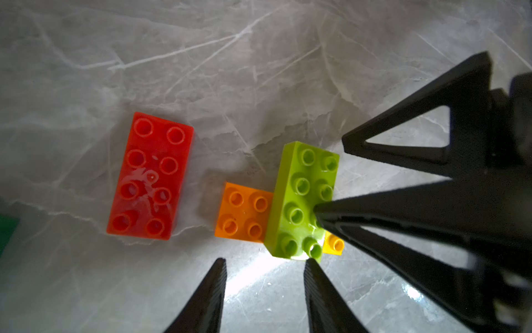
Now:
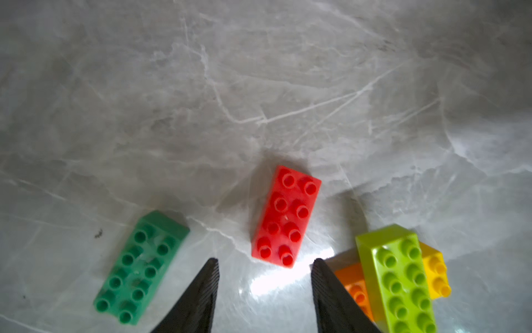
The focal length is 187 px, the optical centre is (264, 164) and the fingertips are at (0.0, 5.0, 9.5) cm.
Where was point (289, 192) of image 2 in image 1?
[145, 141]
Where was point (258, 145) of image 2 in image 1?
[116, 96]
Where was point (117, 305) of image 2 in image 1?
out of view
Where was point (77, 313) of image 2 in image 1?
out of view
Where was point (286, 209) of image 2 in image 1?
[144, 163]
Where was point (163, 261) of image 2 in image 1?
out of view
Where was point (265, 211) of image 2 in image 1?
[120, 171]
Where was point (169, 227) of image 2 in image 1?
out of view
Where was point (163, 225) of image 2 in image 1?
out of view
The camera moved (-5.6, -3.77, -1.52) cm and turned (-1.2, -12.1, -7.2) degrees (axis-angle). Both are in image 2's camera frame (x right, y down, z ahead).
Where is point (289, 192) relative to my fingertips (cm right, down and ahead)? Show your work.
Match in image 1: (145, 141)
Lens distortion: small
With the camera's turn undone = (145, 141) rotated by (1.2, 12.1, 7.2) degrees = (198, 128)
Parallax in x = 198 - 289 = -91 px
Pixels from centre = 198 - 264 = -66 px
Depth = (focal length × move right - pixels from centre × move ahead) / parallax = (187 × (-5.6) - (-66) × (-1.52)) / (-91) = (-1047.2 - 100.32) / (-91) = -1147.52 / (-91) = 12.6 cm
Right of the camera ≈ 1.6 cm
Down from the camera ≈ 1.7 cm
From the fingertips = (right, down, depth) - fingertips = (1.6, 1.7, 12.6) - (0.0, 5.0, 9.5) = (1.6, -3.3, 3.1) cm
Would the fingertips close on that exact spot? no
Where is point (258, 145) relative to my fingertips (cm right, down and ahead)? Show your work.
Match in image 1: (116, 96)
Lens distortion: small
With the camera's turn undone = (116, 96) rotated by (1.2, 12.1, 7.2) degrees = (179, 86)
Parallax in x = 179 - 258 = -79 px
Pixels from centre = 179 - 264 = -85 px
Depth = (focal length × move right - pixels from centre × move ahead) / parallax = (187 × (-5.6) - (-85) × (-1.52)) / (-79) = (-1047.2 - 129.2) / (-79) = -1176.4 / (-79) = 14.9 cm
Right of the camera = (x - centre x) × depth / focal length = (258 - 264) × 14.9 / 187 = -0.5 cm
Down from the camera = (y - centre y) × depth / focal length = (145 - 164) × 14.9 / 187 = -1.5 cm
From the fingertips = (right, down, depth) - fingertips = (-0.5, -1.5, 14.9) - (0.0, 5.0, 9.5) = (-0.5, -6.5, 5.4) cm
Would the fingertips close on that exact spot? no
